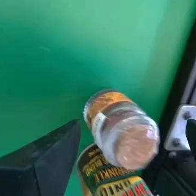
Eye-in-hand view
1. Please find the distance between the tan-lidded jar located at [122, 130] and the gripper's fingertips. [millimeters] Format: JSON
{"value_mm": 9}
